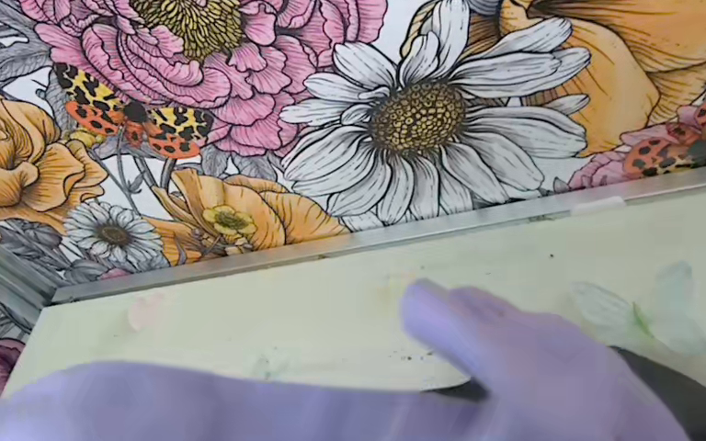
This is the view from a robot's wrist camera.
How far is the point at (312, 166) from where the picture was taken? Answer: about 67.7 cm
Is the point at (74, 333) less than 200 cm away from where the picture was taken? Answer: yes
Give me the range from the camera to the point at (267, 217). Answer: about 75.5 cm
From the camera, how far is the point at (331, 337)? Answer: about 65.7 cm
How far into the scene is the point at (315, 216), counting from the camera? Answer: about 74.1 cm
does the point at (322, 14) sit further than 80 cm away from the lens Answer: no
